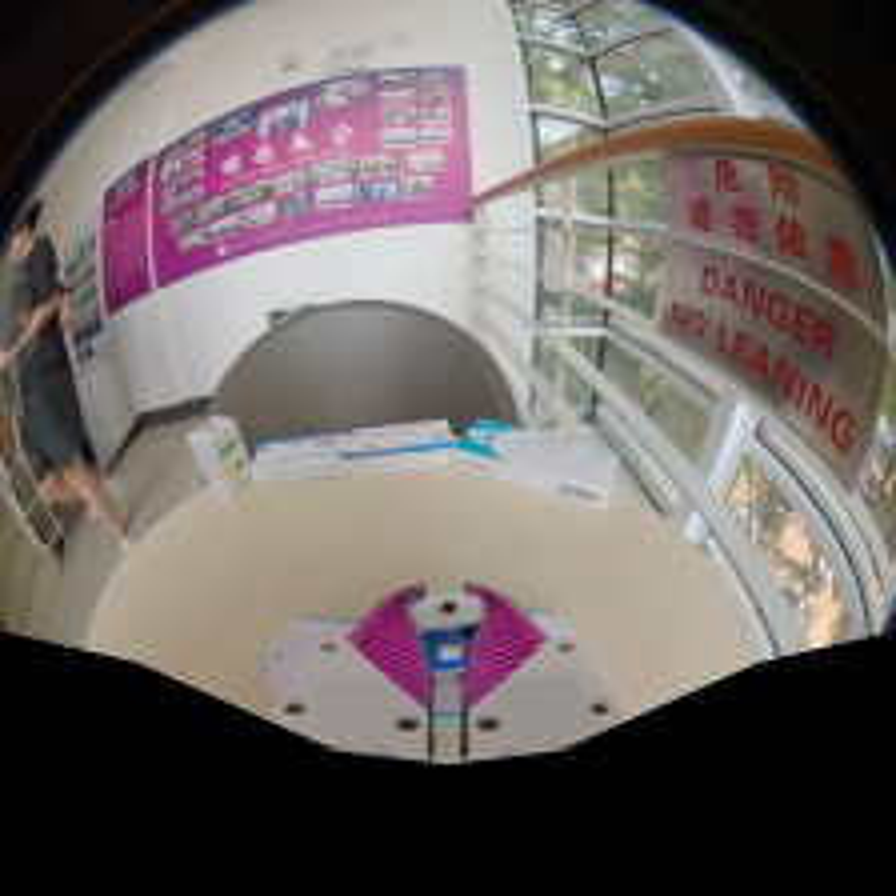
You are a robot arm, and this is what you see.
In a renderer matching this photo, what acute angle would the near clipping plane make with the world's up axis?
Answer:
~35 degrees
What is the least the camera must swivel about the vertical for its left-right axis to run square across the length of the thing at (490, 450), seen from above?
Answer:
~62 degrees
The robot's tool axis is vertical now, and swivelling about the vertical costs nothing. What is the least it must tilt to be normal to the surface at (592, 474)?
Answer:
~5 degrees
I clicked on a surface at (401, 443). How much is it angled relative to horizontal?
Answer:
~3 degrees
